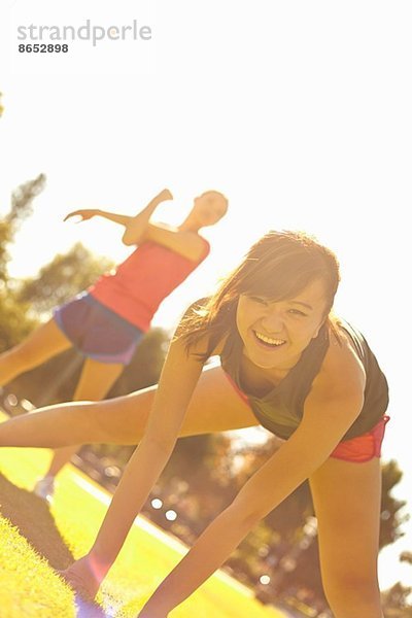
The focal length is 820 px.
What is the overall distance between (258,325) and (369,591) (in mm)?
1612

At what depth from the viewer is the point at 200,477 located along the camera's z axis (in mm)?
49562

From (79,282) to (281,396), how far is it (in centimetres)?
6124

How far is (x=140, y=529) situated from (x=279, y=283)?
536cm

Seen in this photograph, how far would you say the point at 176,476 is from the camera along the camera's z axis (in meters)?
49.2

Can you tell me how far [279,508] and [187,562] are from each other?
34.3 meters

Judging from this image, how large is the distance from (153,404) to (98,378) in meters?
3.26

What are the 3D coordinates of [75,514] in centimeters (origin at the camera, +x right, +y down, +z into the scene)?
(-98, 154, 617)

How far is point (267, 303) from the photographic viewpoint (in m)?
3.16

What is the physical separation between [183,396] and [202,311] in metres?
0.37

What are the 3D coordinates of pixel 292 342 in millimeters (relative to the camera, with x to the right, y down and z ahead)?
(338, 131, 3229)

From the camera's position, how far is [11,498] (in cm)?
477

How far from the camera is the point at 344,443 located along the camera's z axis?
388 centimetres

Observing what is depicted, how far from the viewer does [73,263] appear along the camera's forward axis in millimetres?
64875

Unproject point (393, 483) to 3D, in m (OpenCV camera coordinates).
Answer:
(8.87, 8.23, 38.78)

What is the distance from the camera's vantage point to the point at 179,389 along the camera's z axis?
3.47 m

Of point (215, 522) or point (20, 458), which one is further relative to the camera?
point (20, 458)

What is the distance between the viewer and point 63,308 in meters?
6.36

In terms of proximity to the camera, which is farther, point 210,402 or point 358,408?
point 210,402

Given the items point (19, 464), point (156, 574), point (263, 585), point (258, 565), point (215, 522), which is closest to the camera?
point (215, 522)

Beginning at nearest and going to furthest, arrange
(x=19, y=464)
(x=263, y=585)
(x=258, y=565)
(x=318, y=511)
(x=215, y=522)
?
1. (x=215, y=522)
2. (x=318, y=511)
3. (x=19, y=464)
4. (x=263, y=585)
5. (x=258, y=565)

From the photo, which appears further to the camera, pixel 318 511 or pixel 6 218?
pixel 6 218

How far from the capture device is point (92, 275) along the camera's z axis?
210 feet
